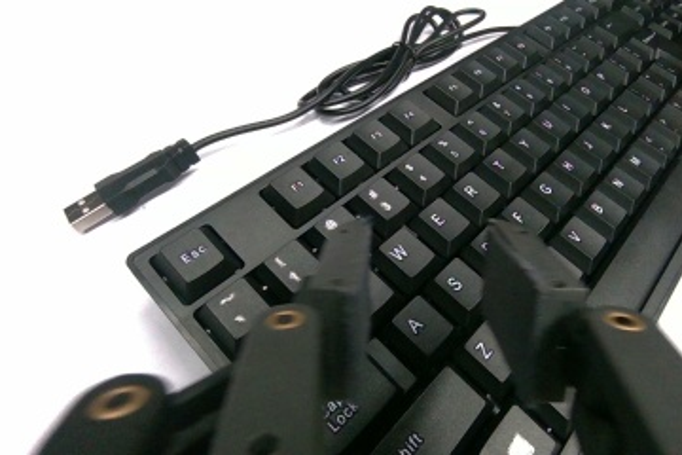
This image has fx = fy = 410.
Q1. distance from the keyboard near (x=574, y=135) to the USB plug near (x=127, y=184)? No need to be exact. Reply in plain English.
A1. Just about 18 centimeters.

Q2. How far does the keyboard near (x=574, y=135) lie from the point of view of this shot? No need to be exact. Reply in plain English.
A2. Close to 18 centimeters.

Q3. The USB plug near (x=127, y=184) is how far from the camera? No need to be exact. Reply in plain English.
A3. Roughly 14 centimeters.

